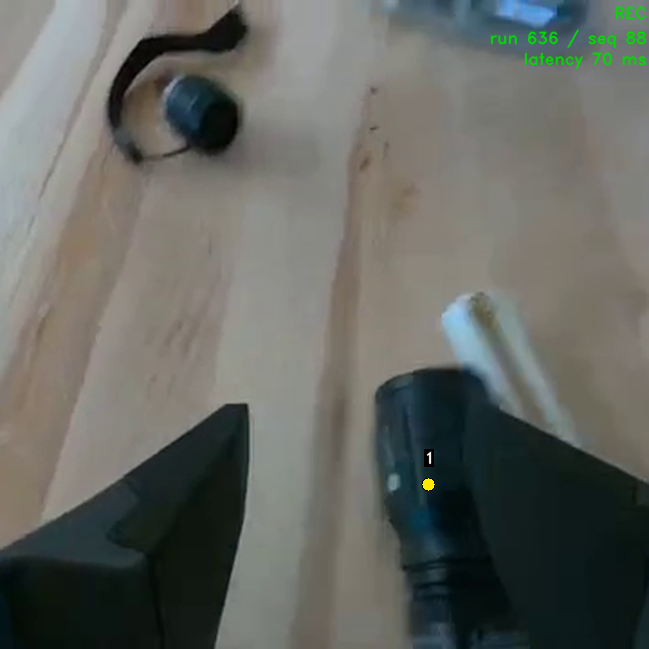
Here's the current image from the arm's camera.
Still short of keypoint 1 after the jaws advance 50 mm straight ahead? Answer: no
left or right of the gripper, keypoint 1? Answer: I'd say right.
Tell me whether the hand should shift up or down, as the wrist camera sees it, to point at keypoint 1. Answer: Should be down.
